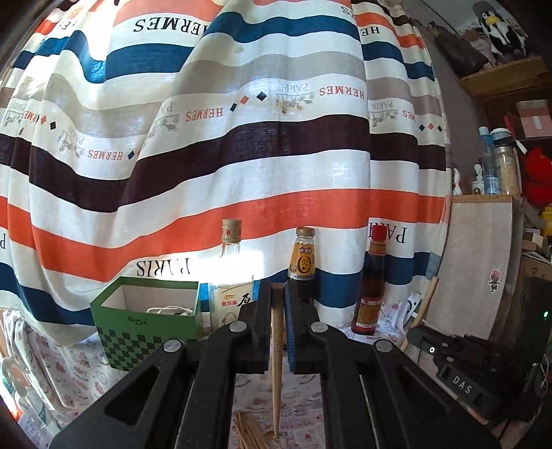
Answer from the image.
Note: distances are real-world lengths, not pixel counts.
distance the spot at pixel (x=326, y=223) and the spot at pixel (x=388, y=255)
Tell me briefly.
Best guess: 18.9 cm.
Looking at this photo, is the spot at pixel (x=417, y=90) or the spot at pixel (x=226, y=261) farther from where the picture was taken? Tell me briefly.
Looks like the spot at pixel (x=417, y=90).
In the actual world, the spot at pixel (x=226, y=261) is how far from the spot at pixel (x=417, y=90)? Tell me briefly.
roughly 61.3 cm
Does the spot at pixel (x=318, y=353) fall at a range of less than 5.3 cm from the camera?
Nope
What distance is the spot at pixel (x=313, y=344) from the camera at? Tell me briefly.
Approximately 7.2 cm.
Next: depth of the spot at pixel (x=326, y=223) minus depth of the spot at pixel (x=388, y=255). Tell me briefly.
About -6.9 cm.
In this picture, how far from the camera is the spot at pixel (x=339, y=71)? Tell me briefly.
Maybe 28.8 cm.
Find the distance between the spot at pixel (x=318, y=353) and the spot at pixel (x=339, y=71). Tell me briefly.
Straight line: 41.0 cm.
